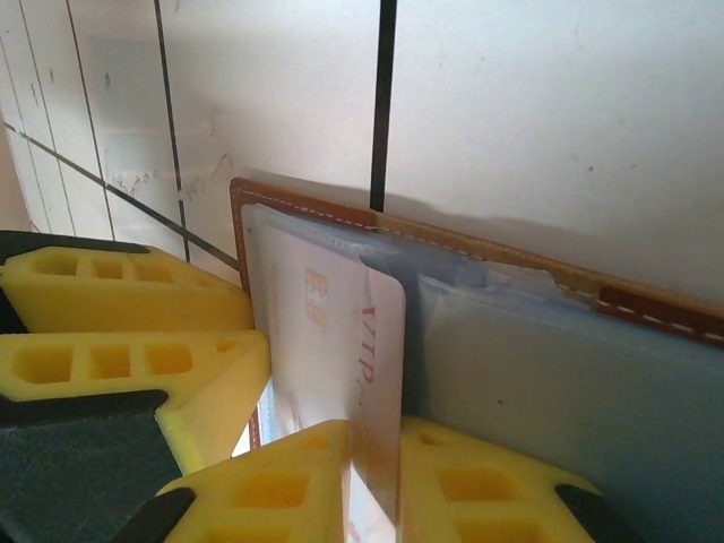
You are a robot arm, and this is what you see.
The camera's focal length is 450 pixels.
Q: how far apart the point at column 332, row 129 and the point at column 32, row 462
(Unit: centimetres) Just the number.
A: 8.5
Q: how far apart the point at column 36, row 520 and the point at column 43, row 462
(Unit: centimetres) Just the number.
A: 1.6
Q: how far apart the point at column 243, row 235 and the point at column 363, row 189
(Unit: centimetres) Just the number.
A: 5.1
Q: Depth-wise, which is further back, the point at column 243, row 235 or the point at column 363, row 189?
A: point at column 243, row 235
